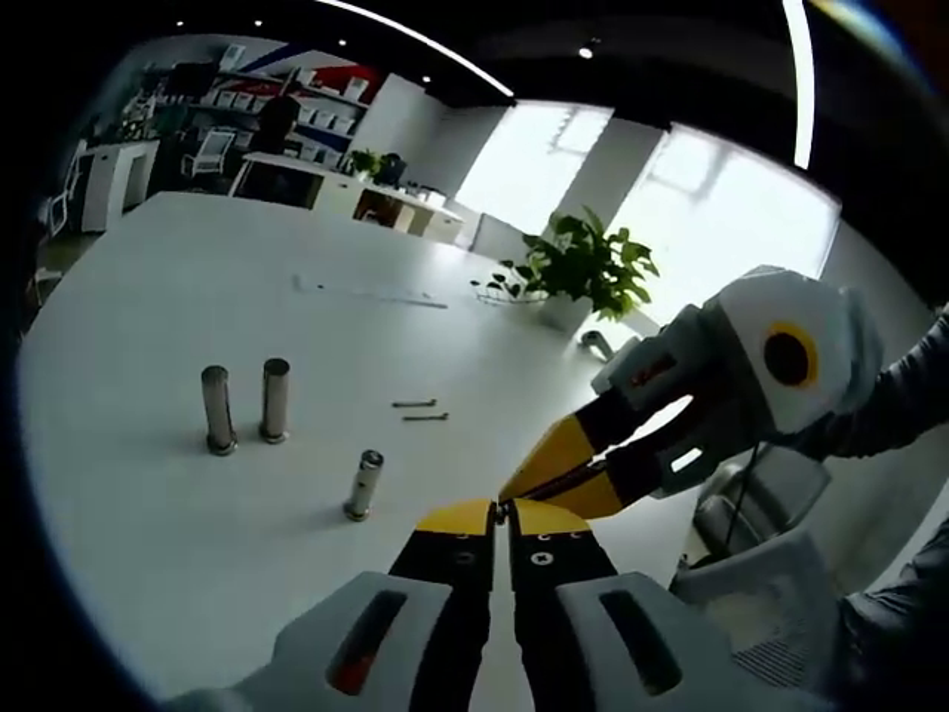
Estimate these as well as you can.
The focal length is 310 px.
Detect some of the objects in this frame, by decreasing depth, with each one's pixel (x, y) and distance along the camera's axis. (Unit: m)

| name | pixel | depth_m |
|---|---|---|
| white cabinet | [442, 229] | 3.110 |
| green potted plant | [365, 163] | 2.536 |
| white cabinet | [341, 195] | 2.241 |
| green potted plant | [583, 269] | 0.797 |
| silver metal pin | [356, 508] | 0.176 |
| silver metal pin | [276, 370] | 0.170 |

